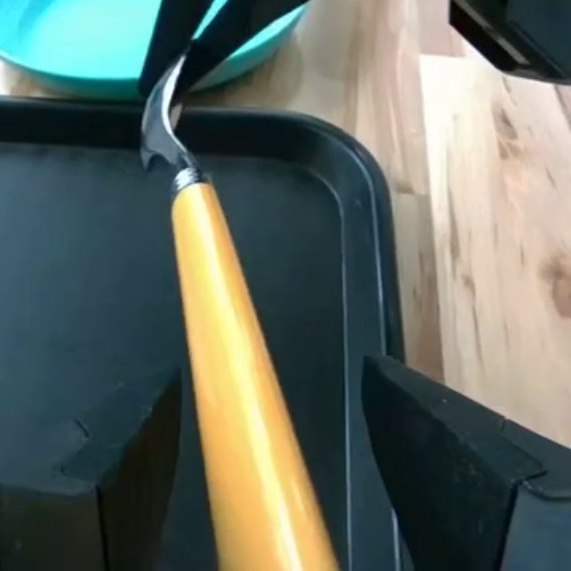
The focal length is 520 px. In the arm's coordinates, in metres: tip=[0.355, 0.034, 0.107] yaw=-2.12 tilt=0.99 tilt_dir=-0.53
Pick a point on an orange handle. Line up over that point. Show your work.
Orange handle: at (237, 381)
Going straight down, the gripper lands at: (266, 514)
Gap right in the image ~ -0.008 m
Gap up in the image ~ -0.014 m, after correcting for the viewing angle (in raw pixels, the point is above the landing spot)
Image right, in the arm's axes = (cos(yaw), sin(yaw)) = (cos(-2.12), sin(-2.12)) = (-0.522, -0.853)
Image up, in the arm's axes = (-sin(yaw), cos(yaw)) = (0.853, -0.522)
Move = gap right * image right + gap up * image up = -0.008 * (-0.522, -0.853) + (-0.014) * (0.853, -0.522) = (-0.008, 0.014) m
Target = tip + move = (0.355, 0.034) + (-0.008, 0.014) = (0.347, 0.048) m
Distance to move = sqrt((-0.008)**2 + 0.014**2) = 0.016 m
Lined up to begin with (within 0.02 m)? 0.016 < 0.02, so yes
